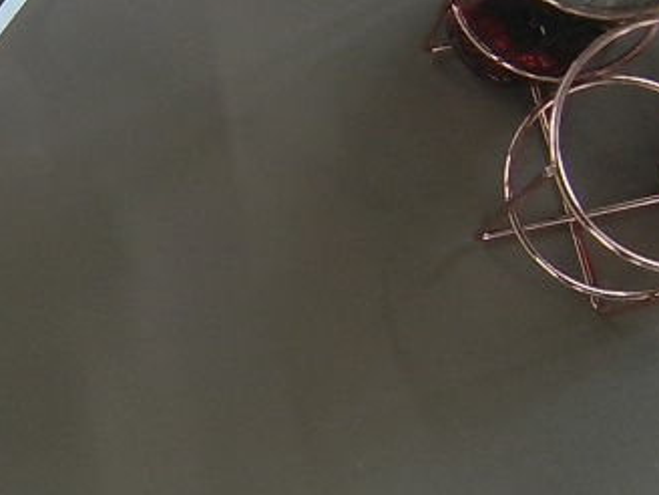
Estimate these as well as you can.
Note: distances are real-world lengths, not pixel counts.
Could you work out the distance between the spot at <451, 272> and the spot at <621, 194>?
0.083 metres.
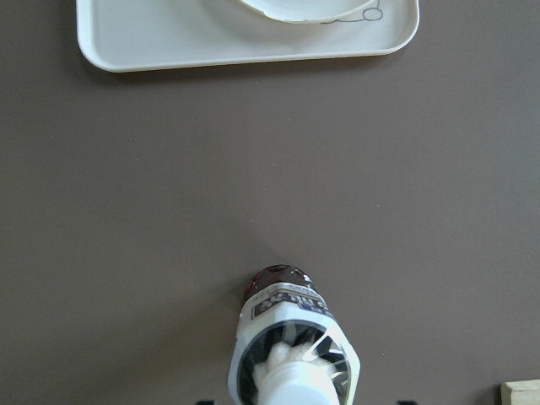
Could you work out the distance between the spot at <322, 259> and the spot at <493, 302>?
0.159 metres.
